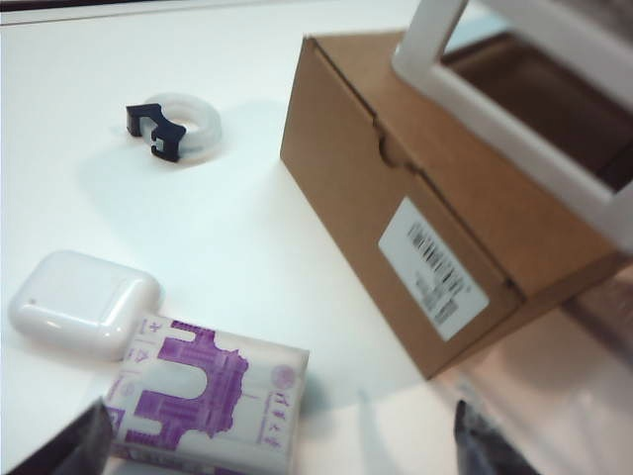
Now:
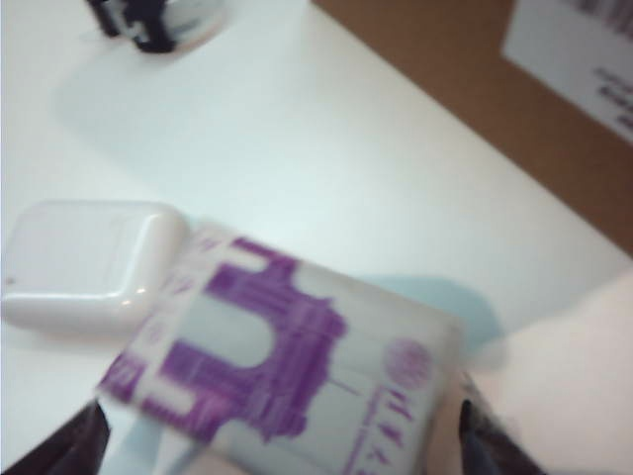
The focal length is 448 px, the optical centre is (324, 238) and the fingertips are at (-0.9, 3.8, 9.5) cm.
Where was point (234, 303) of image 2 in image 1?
[179, 361]
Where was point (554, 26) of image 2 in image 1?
[401, 244]
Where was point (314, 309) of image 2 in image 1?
[228, 357]
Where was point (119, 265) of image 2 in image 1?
[110, 308]
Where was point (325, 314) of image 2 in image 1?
[235, 359]
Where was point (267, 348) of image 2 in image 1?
[204, 384]
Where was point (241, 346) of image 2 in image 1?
[187, 387]
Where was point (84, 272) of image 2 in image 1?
[85, 307]
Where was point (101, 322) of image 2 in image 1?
[88, 344]
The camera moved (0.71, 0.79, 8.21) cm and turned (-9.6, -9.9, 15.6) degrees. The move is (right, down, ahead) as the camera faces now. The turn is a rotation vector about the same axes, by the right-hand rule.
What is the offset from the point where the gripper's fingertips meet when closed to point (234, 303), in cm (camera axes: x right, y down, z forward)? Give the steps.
In image 1: (179, 361)
Lens distortion: small
Without the rotation = (179, 361) rotated by (9.6, 9.9, -15.6) degrees = (289, 303)
Parallax in x = 289 - 234 = 55 px
Pixels from centre = 289 - 324 = -35 px
Depth = (focal length · move right - pixels from centre · move ahead) / parallax = (448 · 0.71 - (-35) · 8.21) / 55 = (318.08 - (-287.35)) / 55 = 605.43 / 55 = 11.0 cm
Right of the camera = (x - centre x) · depth / focal length = (234 - 324) · 11.0 / 448 = -2.2 cm
Down from the camera = (y - centre y) · depth / focal length = (303 - 238) · 11.0 / 448 = 1.6 cm
From the fingertips = (right, down, depth) - fingertips = (-2.2, 1.6, 11.0) - (-0.9, 3.8, 9.5) = (-1.3, -2.2, 1.5) cm
Would closing now pinch that exact spot? no
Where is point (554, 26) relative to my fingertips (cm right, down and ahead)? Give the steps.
In image 1: (401, 244)
Lens distortion: small
Without the rotation = (401, 244) rotated by (9.6, 9.9, -15.6) degrees = (473, 134)
Parallax in y = 134 - 26 = 108 px
Pixels from centre = 134 - 238 = -104 px
Depth = (focal length · move down - pixels from centre · move ahead) / parallax = (448 · 0.79 - (-104) · 8.21) / 108 = (353.92 - (-853.84)) / 108 = 1207.76 / 108 = 11.2 cm
Right of the camera = (x - centre x) · depth / focal length = (554 - 324) · 11.2 / 448 = 5.8 cm
Down from the camera = (y - centre y) · depth / focal length = (26 - 238) · 11.2 / 448 = -5.3 cm
From the fingertips = (right, down, depth) - fingertips = (5.8, -5.3, 11.2) - (-0.9, 3.8, 9.5) = (6.7, -9.1, 1.7) cm
Would closing now pinch that exact spot? no
